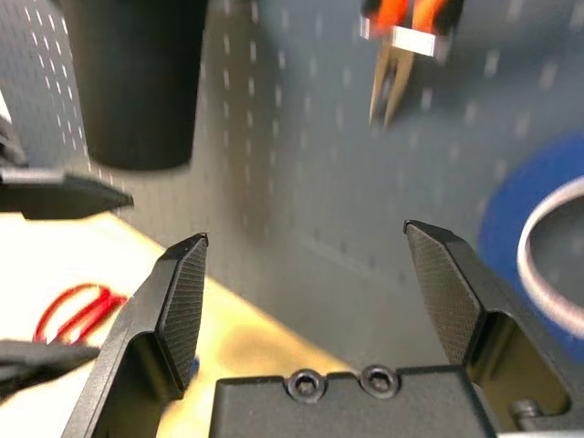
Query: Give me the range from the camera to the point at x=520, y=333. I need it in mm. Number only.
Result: 75
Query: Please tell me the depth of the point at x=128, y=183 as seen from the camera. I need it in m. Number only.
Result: 0.422
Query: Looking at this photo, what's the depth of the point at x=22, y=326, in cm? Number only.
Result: 35.9
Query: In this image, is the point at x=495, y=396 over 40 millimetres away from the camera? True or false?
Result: true
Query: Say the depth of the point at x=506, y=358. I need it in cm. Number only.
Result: 7.9
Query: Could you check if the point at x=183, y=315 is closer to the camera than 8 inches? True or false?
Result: true
